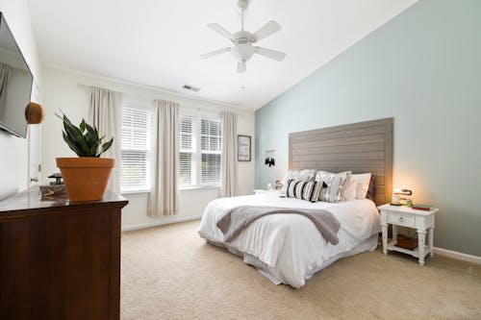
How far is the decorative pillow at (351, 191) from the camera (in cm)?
311.1
